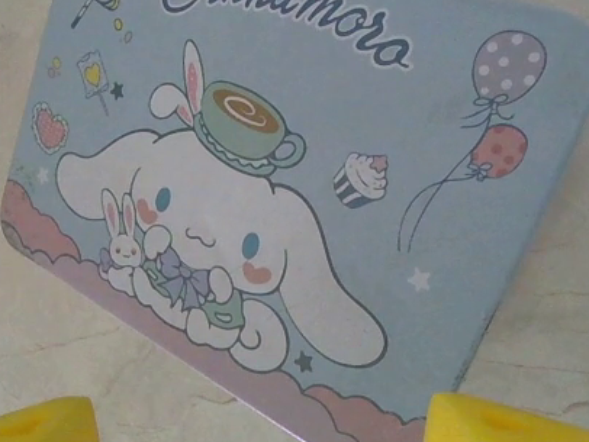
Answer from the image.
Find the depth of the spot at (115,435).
11.6 in
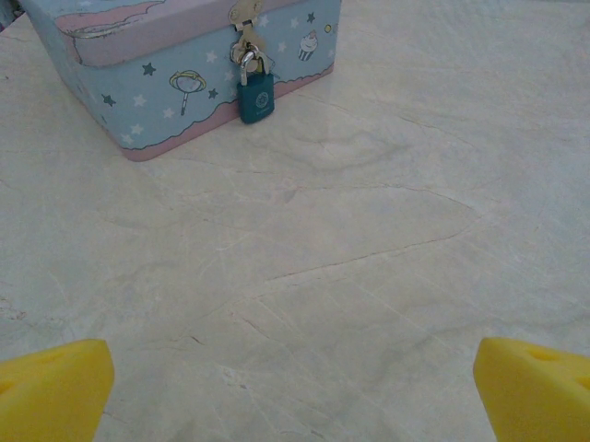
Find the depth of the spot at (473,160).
8.6 in
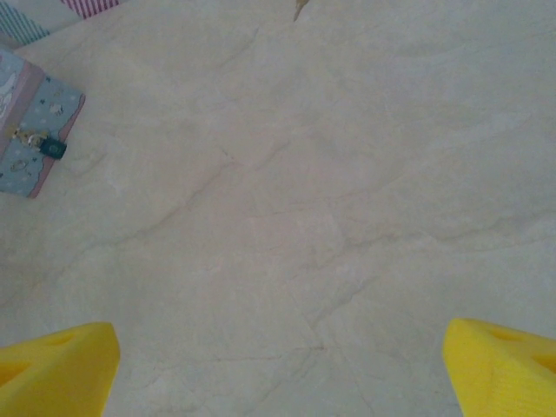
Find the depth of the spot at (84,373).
3.1 in
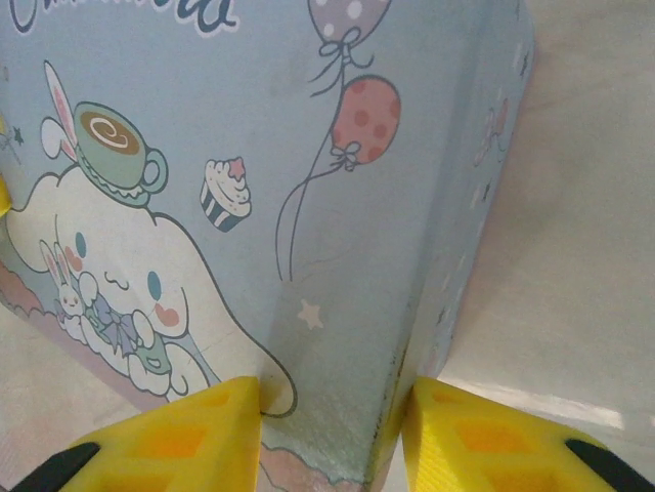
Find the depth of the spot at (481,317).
5.4 in
